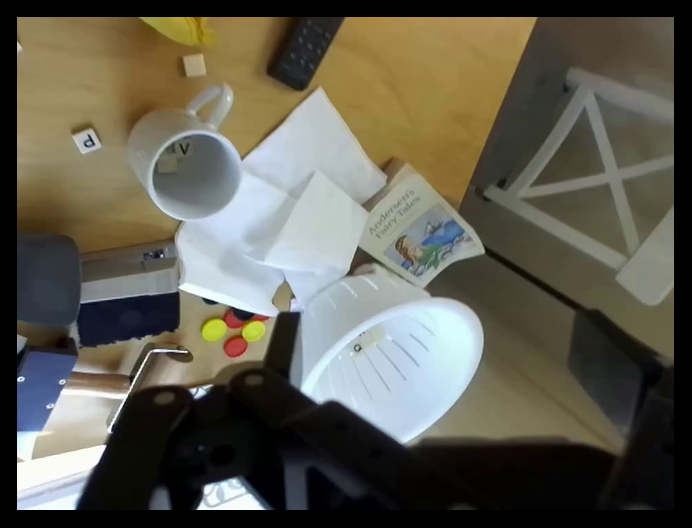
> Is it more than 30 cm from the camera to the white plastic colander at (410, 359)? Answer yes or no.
Yes.
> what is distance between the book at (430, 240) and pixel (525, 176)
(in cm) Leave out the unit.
69.7
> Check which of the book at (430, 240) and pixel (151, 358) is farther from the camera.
book at (430, 240)
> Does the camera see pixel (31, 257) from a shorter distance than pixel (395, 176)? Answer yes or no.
Yes.
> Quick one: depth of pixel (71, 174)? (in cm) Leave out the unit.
46.4
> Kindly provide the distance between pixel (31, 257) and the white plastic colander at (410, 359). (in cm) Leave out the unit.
48.7
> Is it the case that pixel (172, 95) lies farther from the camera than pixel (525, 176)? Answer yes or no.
No.
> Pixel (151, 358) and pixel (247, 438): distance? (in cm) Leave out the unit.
51.7
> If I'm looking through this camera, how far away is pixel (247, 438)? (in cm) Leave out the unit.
11.4
